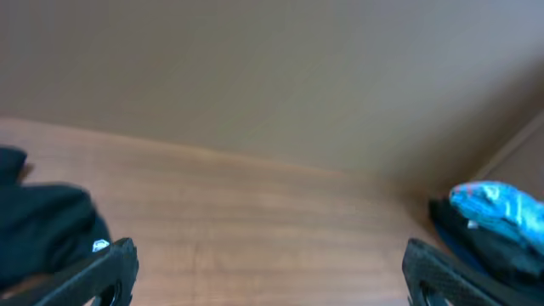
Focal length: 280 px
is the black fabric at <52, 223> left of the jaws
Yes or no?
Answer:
yes
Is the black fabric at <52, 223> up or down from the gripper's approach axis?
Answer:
down
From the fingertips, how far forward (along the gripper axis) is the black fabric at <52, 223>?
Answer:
roughly 18.7 cm
